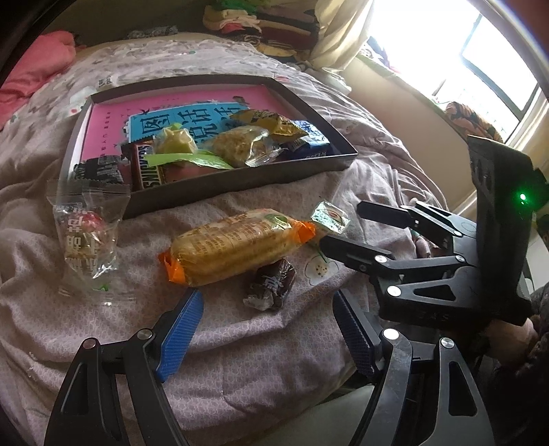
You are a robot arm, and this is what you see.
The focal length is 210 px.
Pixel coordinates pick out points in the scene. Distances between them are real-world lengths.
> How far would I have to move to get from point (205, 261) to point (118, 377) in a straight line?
92 mm
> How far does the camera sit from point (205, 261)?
109 mm
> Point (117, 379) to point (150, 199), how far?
118 mm
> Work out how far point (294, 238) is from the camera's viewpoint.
142 mm
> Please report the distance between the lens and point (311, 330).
137 mm
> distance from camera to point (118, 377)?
77 mm
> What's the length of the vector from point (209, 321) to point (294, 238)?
78 mm
